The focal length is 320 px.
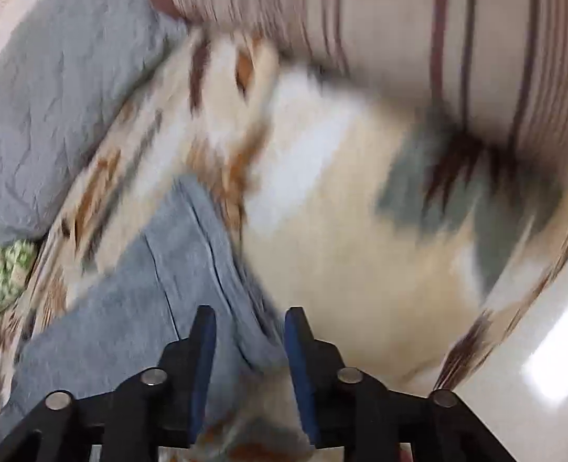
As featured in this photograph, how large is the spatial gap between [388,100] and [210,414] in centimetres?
21.9

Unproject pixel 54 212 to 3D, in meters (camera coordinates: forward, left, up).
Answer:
(0.585, 0.506, 0.041)

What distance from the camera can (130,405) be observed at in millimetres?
63

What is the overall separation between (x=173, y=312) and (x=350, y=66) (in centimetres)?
20.2

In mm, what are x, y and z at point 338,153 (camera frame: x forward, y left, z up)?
(186, -33, 46)

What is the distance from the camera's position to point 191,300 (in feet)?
0.691

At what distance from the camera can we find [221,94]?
0.311m

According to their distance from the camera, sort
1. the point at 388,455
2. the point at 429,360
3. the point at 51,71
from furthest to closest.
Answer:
1. the point at 51,71
2. the point at 429,360
3. the point at 388,455

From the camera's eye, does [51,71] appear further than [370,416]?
Yes

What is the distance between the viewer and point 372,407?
6.8 centimetres

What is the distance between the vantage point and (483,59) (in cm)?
9.2

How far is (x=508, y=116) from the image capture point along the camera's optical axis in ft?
0.324

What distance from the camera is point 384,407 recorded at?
6.7 cm

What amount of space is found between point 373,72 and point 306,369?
156 millimetres

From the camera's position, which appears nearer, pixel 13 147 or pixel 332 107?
pixel 332 107

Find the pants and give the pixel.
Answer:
(145,291)

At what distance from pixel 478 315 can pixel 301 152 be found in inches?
5.58

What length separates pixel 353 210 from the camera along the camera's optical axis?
0.561 feet

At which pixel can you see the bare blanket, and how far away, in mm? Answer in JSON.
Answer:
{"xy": [344, 239], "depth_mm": 169}
